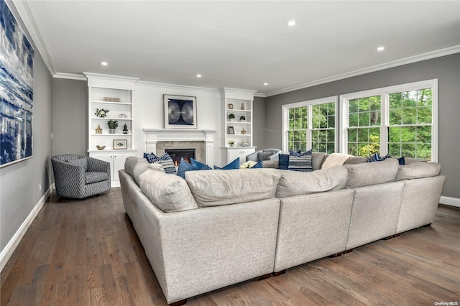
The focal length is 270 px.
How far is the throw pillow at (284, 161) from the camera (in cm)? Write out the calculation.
Opposite edges: (283, 153), (283, 169)
Actual size ≈ 33.1 cm
Size in pixels = 169 − 153 = 16 px
Depth = focal length × actual size ÷ size in pixels = 270 × 33.1 ÷ 16 = 558.6 cm
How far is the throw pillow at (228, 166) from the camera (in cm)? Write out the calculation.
Opposite edges: (214, 169), (239, 159)
Actual size ≈ 26.1 cm
Size in pixels = √((239 − 214)² + (169 − 159)²) = 27 px
Depth = focal length × actual size ÷ size in pixels = 270 × 26.1 ÷ 27 = 261.0 cm
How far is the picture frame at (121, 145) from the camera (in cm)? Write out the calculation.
Opposite edges: (113, 144), (127, 144)
Actual size ≈ 34.6 cm
Size in pixels = 127 − 113 = 14 px
Depth = focal length × actual size ÷ size in pixels = 270 × 34.6 ÷ 14 = 667.3 cm
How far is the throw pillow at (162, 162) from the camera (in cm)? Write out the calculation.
Opposite edges: (148, 155), (176, 172)
Actual size ≈ 41.9 cm
Size in pixels = √((176 − 148)² + (172 − 155)²) = 33 px
Depth = focal length × actual size ÷ size in pixels = 270 × 41.9 ÷ 33 = 342.8 cm
